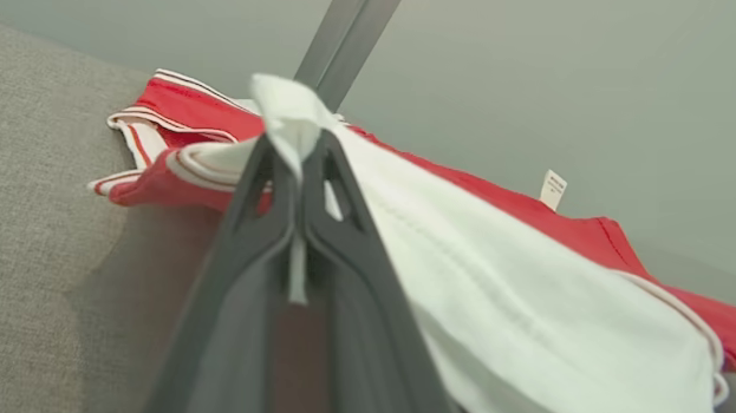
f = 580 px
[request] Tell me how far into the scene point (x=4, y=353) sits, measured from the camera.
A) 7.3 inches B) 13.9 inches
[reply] A
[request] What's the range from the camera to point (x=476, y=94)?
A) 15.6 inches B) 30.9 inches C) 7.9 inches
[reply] B
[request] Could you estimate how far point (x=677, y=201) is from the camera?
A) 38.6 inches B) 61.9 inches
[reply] A
